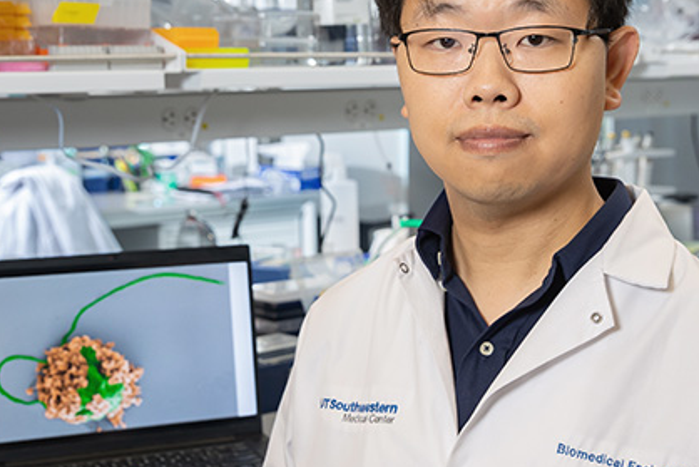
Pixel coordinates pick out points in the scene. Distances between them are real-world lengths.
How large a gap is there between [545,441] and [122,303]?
0.81 m

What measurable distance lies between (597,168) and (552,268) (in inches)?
65.9

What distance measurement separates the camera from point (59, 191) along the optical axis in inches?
162

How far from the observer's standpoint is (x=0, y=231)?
405cm

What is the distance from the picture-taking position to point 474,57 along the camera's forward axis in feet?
3.37

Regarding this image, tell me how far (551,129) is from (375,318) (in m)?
0.30

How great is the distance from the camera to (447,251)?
47.4 inches

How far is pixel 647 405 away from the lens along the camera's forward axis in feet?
3.35

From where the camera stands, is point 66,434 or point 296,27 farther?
point 296,27

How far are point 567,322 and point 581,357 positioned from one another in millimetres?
34

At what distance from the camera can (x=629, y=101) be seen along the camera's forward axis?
250 centimetres

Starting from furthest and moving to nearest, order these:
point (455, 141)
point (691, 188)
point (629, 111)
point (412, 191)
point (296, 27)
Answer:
point (691, 188), point (412, 191), point (629, 111), point (296, 27), point (455, 141)

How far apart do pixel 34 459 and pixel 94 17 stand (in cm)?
63

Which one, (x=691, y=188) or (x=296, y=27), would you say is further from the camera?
(x=691, y=188)

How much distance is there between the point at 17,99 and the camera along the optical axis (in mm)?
1767

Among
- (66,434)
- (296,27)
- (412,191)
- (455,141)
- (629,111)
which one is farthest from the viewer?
(412,191)

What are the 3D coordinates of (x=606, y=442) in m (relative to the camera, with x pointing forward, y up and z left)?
(1.02, -0.19, -0.23)

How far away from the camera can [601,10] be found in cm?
106

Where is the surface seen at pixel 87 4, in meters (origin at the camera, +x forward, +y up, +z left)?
(1.62, 0.33, 0.37)

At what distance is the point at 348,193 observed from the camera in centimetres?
355

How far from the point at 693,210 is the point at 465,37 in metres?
2.16

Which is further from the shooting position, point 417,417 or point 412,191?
point 412,191

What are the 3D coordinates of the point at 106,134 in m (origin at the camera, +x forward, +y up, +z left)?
(1.86, 0.16, 0.40)
